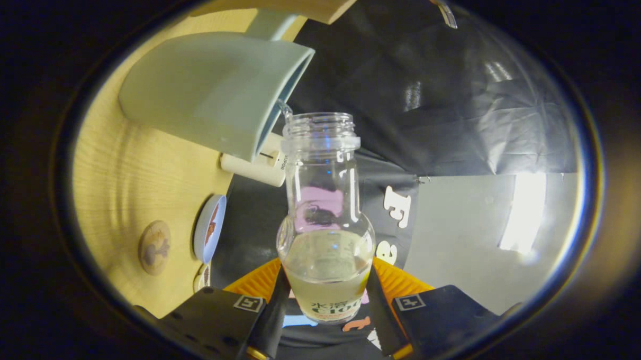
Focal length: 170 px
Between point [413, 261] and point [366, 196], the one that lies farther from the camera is point [413, 261].
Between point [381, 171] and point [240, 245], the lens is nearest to point [240, 245].
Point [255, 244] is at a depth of 752 millimeters.
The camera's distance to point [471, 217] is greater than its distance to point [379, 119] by 152 millimeters.
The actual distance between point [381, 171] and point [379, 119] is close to 599 millimeters.
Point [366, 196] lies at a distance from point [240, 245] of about 924 millimeters.
